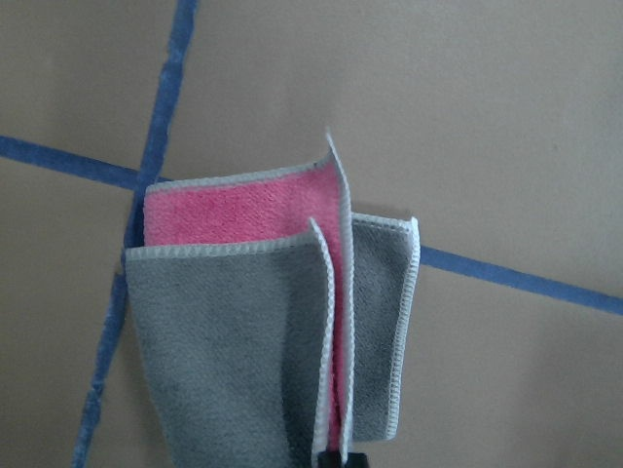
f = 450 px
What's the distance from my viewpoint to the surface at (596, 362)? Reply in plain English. About 27.6 cm from the camera.
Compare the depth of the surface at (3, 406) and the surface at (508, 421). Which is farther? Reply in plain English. The surface at (508, 421) is further away.
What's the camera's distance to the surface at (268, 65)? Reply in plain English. I'd estimate 22.4 cm.
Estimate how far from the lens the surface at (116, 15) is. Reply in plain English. 21.1 cm from the camera.
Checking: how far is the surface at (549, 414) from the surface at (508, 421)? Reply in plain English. About 2.7 cm apart.
